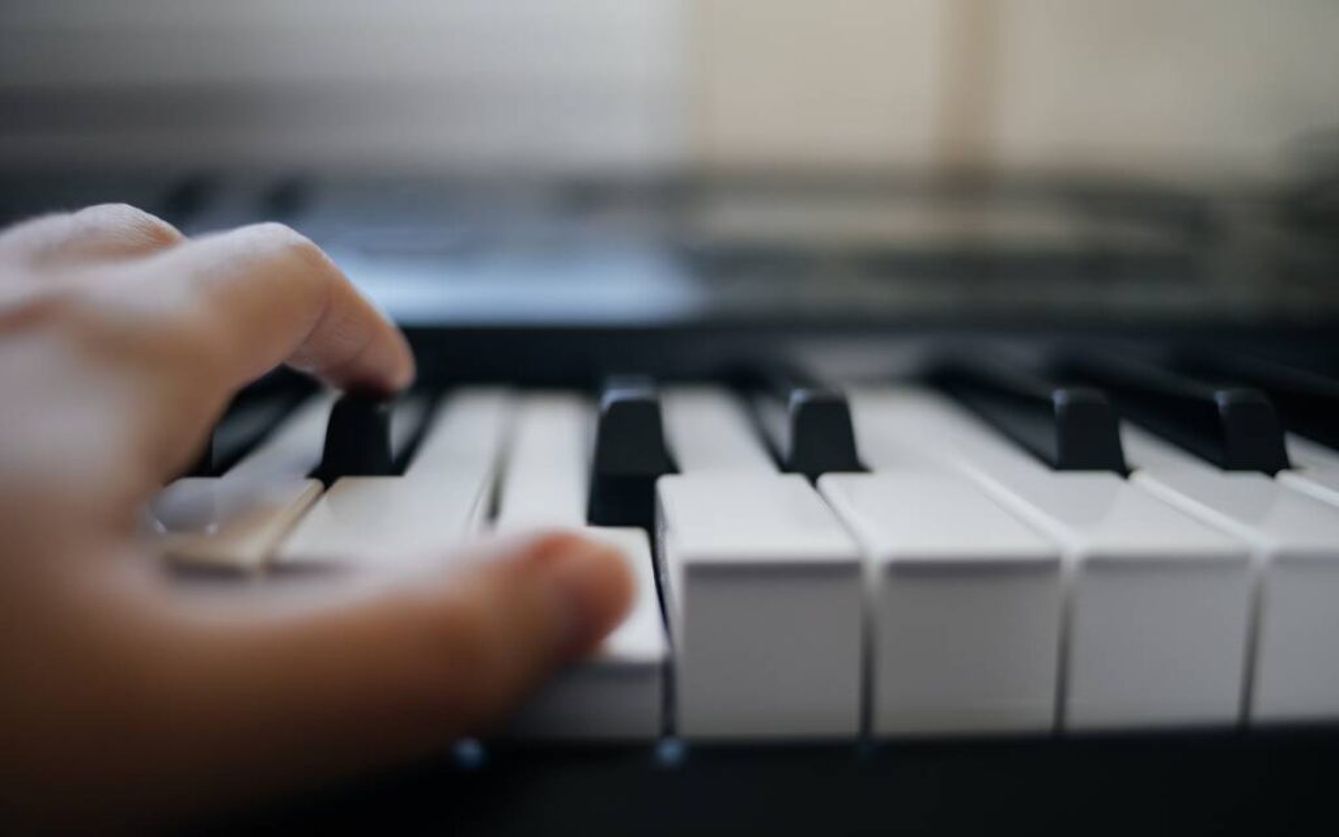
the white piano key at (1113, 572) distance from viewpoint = 17.6 cm
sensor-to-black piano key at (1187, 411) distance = 23.8 cm
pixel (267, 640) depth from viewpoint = 14.0 cm
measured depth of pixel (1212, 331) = 29.2 cm
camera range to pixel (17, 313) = 16.8 cm
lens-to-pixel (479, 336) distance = 28.1 cm
